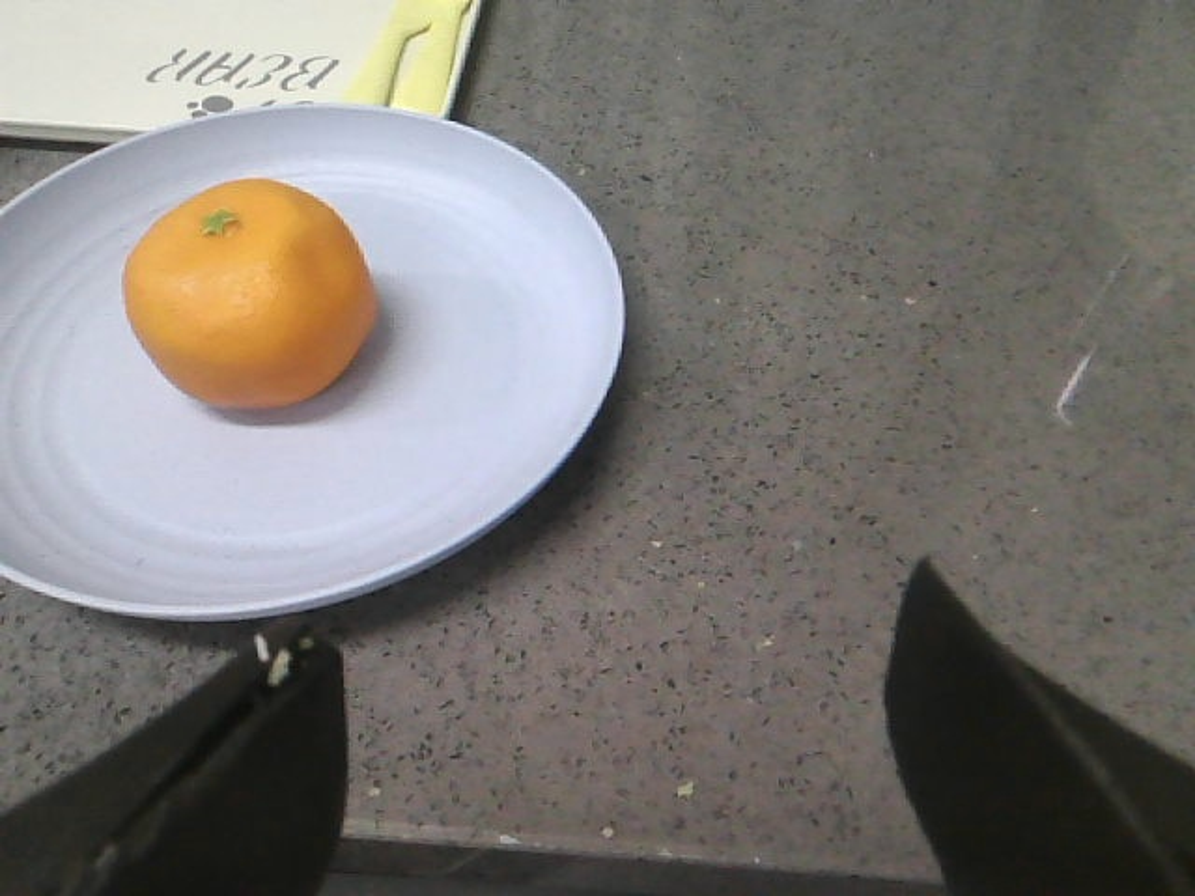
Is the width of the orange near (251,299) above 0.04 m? Yes
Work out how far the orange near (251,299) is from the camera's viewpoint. Around 0.265 m
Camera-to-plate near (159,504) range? Around 0.285 m
